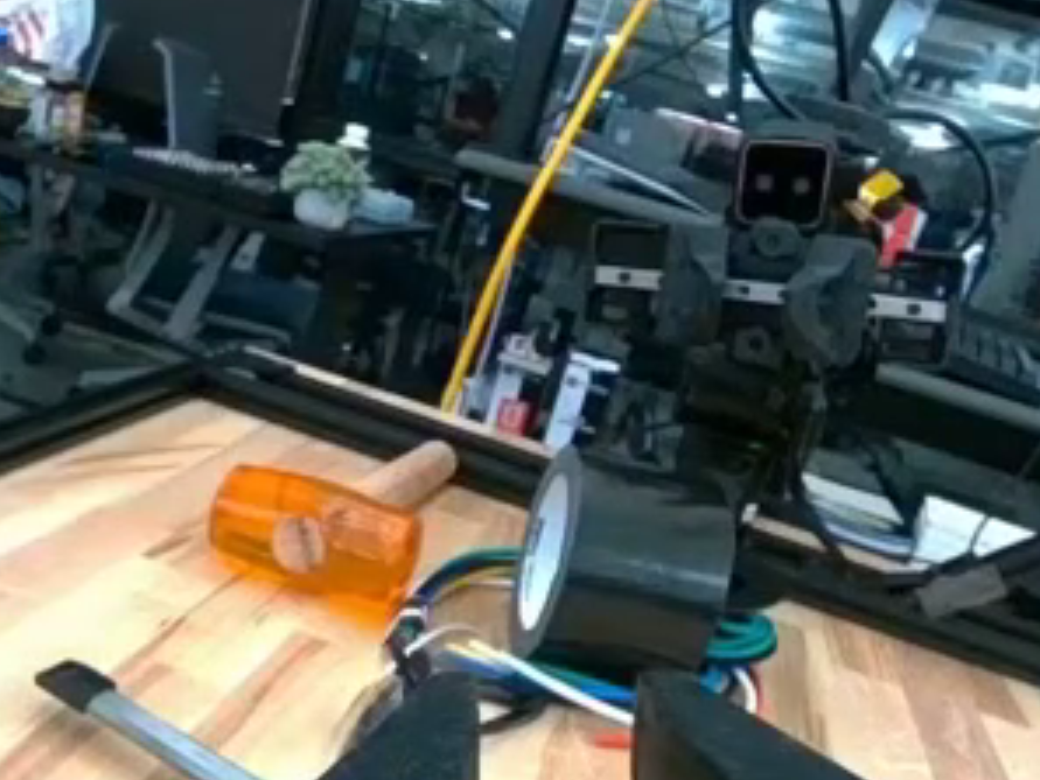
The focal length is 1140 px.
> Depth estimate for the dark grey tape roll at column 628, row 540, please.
about 50.8 cm
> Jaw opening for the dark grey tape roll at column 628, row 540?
about 10.2 cm
